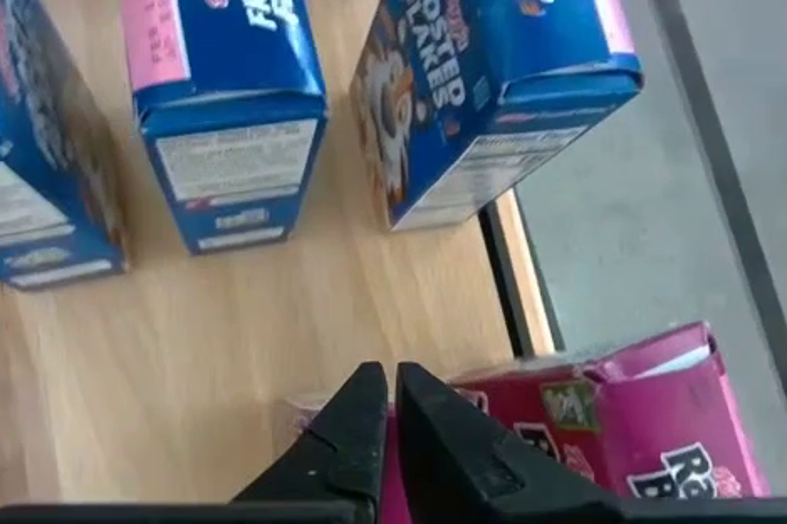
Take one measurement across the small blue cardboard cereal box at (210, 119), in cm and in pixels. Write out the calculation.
True size ≈ 4.1 cm
Edge pixels: (142, 130), (326, 101)
Size in the image = √((326 − 142)² + (130 − 101)²) = 186 px
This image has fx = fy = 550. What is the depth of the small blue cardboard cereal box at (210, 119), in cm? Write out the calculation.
Depth = focal length × true size / size in the image = 550 × 4.1 / 186 = 12.1 cm
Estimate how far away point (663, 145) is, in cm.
135.2
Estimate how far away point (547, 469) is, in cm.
6.5
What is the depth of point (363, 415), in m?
0.08
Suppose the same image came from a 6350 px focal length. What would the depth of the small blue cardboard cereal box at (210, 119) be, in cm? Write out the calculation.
Depth = focal length × true size / size in the image = 6350 × 4.1 / 186 = 140.0 cm
